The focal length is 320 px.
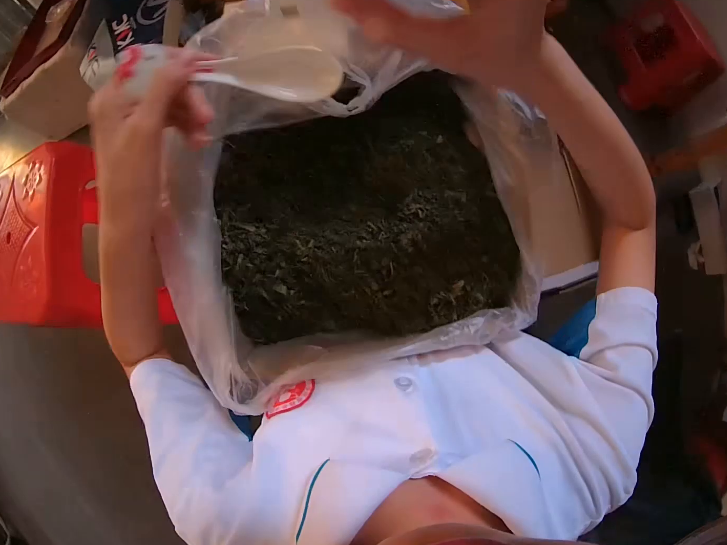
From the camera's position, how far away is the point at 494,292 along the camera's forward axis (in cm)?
26.2

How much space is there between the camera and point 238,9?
0.147 meters

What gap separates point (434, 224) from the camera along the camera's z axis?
0.268m

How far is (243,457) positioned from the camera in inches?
7.86

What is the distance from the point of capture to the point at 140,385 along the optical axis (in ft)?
0.805

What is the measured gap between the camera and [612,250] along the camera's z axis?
0.735 ft

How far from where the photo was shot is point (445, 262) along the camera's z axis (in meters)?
0.252
